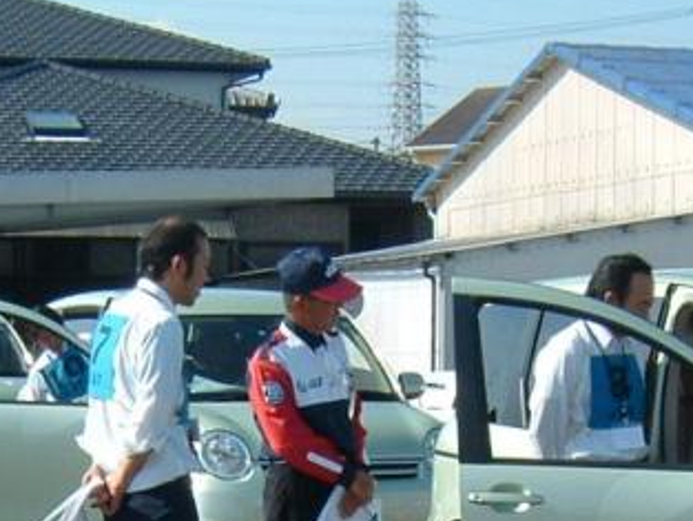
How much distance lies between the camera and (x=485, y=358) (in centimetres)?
736

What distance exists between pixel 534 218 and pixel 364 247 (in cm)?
702

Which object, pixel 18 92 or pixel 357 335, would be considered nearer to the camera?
pixel 357 335

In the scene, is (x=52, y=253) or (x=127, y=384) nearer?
(x=127, y=384)

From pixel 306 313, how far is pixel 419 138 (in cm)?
6732

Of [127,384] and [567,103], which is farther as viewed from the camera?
[567,103]

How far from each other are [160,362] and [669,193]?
22.3 m

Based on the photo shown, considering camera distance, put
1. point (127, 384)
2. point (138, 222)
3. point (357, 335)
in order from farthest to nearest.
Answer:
1. point (138, 222)
2. point (357, 335)
3. point (127, 384)

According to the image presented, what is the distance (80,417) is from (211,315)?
1026 mm

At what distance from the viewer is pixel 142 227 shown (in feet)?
124

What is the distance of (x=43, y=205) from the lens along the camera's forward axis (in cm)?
3472

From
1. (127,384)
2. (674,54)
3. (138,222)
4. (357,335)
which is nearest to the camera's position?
(127,384)

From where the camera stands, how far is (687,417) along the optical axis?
7.62m

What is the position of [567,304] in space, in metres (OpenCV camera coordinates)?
(0.77, 0.15, 7.10)

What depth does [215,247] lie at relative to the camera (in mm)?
36461

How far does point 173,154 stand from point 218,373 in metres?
26.2

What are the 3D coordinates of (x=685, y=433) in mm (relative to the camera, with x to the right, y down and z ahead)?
(1276, 649, 7611)

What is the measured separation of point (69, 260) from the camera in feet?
125

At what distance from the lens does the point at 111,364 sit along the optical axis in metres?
6.81

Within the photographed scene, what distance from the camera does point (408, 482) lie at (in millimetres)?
11215

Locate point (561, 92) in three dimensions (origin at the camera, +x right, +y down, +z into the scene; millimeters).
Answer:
(3461, -2707, 32903)

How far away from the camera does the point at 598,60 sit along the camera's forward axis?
101 ft

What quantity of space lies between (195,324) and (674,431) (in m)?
5.47
